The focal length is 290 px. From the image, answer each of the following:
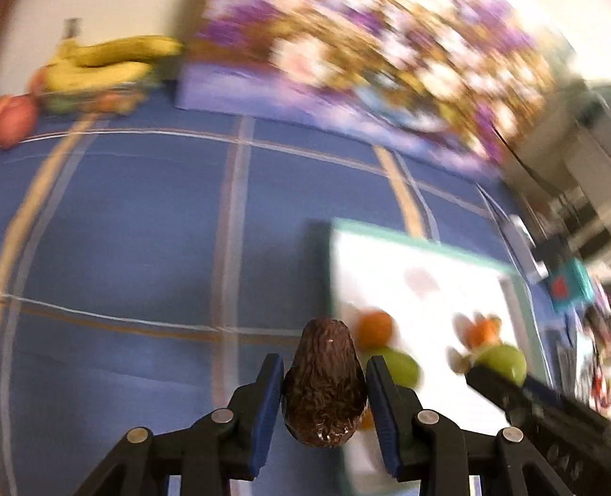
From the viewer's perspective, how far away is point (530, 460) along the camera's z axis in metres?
0.041

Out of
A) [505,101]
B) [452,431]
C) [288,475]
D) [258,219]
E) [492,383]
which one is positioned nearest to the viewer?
[452,431]

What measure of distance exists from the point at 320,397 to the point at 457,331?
0.241 meters

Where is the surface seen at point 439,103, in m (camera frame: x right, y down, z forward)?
(0.201, -0.231, 0.373)

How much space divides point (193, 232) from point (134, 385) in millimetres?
137

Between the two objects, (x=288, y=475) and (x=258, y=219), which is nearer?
(x=288, y=475)

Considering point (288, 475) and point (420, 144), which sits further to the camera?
point (420, 144)

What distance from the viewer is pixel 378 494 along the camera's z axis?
5.37 inches

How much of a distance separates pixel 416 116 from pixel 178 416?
47.0 centimetres

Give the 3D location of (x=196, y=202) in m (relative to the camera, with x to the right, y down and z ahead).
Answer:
(-0.103, -0.045, 0.258)

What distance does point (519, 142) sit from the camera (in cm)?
41.9

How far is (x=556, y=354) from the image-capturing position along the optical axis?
319mm

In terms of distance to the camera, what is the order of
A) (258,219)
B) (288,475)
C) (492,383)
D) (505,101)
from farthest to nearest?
(505,101)
(258,219)
(288,475)
(492,383)

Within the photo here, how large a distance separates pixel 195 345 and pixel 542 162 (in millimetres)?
799

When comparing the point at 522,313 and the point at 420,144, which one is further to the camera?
the point at 420,144

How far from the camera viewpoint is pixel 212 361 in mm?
189

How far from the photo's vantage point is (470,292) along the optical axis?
312 mm

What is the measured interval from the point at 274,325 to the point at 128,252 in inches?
5.50

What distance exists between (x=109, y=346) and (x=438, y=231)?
0.376m

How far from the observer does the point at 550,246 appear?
0.352m

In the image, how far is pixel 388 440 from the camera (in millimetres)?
67

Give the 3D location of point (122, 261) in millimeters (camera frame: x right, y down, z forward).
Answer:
(-152, 6, 205)

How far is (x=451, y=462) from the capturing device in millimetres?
47
